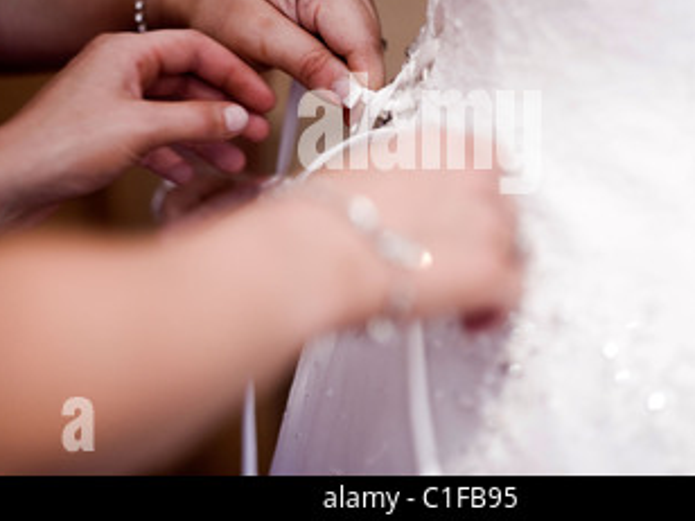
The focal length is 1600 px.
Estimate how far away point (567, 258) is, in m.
0.67
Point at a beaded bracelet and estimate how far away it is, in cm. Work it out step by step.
Position in the image: (384, 249)
Opposite edges: (319, 181), (411, 307)
Size in pixels = sqrt((411 - 319)^2 + (307 - 181)^2) = 156 px
True size: about 6.0 cm
Distance from the camera = focal length * true size / size in pixels = 1600 * 6.0 / 156 = 61.5 cm
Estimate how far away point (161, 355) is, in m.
0.59
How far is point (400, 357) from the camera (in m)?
0.68
